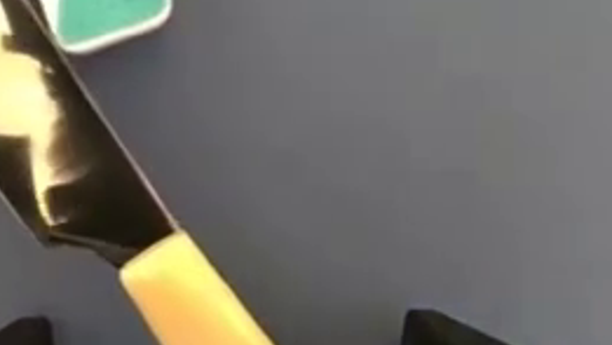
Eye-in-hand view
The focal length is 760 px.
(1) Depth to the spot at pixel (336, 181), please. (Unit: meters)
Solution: 0.110
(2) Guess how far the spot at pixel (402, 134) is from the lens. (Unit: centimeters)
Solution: 11.2
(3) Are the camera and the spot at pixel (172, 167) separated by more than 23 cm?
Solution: nope
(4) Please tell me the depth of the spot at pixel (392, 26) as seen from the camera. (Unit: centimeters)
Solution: 10.9
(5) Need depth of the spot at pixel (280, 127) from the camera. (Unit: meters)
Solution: 0.107
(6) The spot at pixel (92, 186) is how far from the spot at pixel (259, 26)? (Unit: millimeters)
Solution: 31
